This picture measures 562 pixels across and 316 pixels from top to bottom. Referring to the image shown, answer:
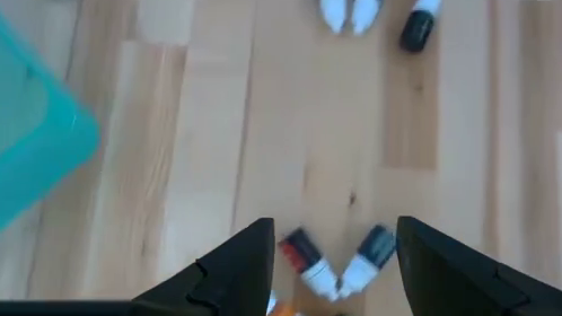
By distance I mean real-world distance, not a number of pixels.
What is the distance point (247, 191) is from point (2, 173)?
12.9cm

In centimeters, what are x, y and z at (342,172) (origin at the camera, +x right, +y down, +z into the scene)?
(4.1, 1.0, 24.3)

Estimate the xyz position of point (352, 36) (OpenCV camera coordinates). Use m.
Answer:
(0.051, -0.086, 0.261)

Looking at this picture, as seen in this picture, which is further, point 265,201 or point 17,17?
point 17,17

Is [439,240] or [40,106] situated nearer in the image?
[439,240]

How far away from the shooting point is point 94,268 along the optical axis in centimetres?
23.3

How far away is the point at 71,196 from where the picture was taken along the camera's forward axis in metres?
0.24

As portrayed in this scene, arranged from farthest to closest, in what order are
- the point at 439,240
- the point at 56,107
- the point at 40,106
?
1. the point at 40,106
2. the point at 56,107
3. the point at 439,240

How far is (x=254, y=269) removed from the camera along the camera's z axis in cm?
8.0

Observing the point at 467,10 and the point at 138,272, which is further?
the point at 467,10

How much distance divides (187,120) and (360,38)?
134 millimetres

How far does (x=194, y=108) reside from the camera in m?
0.25

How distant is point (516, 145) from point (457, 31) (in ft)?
0.30

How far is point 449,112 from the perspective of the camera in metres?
0.25

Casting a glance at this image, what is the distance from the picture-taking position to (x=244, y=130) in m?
0.25

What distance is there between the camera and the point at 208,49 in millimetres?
260

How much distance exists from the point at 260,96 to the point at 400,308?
16.8 cm

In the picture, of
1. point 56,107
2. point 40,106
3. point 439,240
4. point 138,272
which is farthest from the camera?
point 40,106

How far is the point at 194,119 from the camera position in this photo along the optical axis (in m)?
0.25

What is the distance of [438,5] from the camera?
252 mm

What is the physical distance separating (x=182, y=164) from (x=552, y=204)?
25.3 cm

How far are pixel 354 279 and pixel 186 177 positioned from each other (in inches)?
4.92

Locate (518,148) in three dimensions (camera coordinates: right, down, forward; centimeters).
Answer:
(16.7, -0.7, 24.5)
